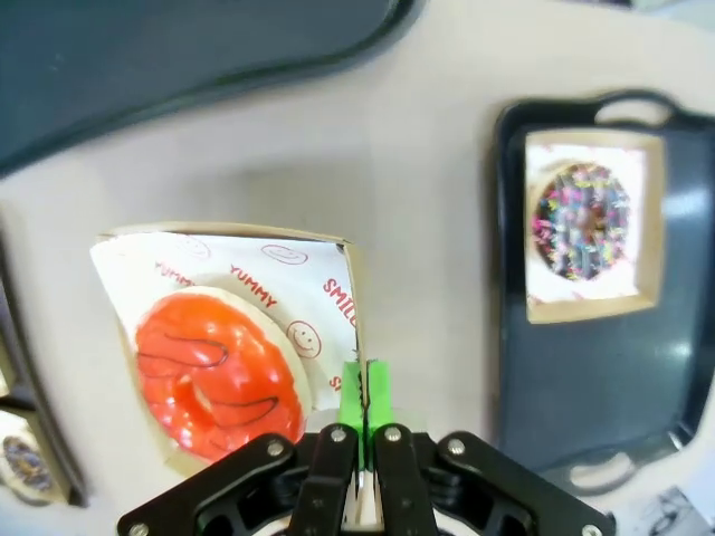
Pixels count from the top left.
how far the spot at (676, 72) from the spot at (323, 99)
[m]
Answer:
Roughly 0.348m in a straight line.
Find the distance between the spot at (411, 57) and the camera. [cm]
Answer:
Looks like 28.1cm.
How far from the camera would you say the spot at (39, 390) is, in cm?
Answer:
About 36.0cm from the camera.
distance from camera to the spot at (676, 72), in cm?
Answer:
That's 27.2cm.
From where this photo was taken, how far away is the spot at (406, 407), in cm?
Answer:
Approximately 35.8cm.
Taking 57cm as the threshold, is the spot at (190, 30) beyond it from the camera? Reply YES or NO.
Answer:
NO
